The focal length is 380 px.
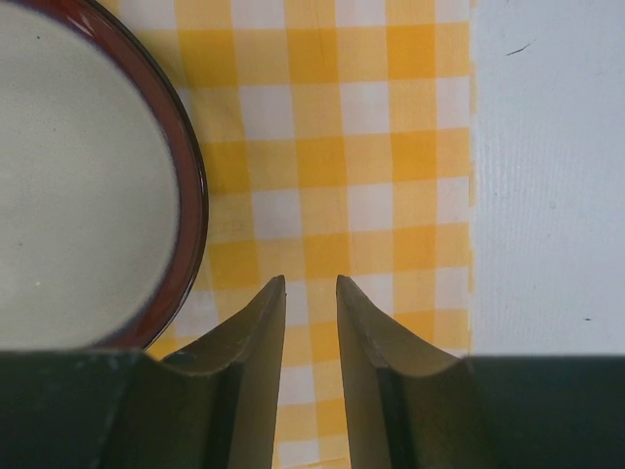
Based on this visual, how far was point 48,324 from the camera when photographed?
0.642 ft

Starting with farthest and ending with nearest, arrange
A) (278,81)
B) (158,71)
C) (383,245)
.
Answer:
(383,245) > (278,81) > (158,71)

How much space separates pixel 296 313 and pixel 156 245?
83 mm

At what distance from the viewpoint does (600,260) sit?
23.4 centimetres

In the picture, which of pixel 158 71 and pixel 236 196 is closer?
pixel 158 71

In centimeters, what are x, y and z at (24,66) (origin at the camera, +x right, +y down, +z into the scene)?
(-12.8, -7.7, 16.7)

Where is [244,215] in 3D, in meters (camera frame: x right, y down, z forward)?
(-0.036, -0.013, 0.200)

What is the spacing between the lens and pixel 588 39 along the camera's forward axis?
202 millimetres

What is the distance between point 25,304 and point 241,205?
12.0 centimetres

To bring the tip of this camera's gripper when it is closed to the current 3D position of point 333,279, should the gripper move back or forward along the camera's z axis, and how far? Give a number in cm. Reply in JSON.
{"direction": "forward", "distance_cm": 6.5}

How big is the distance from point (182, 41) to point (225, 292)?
0.126 meters

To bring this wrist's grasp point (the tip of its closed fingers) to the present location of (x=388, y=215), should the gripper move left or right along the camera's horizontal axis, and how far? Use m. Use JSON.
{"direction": "right", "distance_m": 0.042}

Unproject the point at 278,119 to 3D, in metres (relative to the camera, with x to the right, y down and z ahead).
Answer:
(-0.018, -0.060, 0.191)

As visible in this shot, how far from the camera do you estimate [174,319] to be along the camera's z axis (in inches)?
8.21

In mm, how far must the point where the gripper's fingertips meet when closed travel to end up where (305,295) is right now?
67

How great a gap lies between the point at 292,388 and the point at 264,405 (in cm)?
15.0

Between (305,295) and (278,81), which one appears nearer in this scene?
(278,81)

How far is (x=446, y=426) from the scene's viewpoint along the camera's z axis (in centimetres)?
3.8

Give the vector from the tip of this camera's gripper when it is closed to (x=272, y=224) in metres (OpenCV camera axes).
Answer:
(-0.020, -0.026, 0.053)

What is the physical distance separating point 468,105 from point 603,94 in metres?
0.080

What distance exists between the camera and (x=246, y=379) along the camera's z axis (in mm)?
65

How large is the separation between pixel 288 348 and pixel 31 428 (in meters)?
0.197

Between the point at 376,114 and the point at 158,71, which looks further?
the point at 376,114

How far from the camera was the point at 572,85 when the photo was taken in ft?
0.678

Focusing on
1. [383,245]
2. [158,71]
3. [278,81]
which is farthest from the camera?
[383,245]

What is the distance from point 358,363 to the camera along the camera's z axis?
0.081m

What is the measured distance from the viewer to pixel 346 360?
4.39 inches
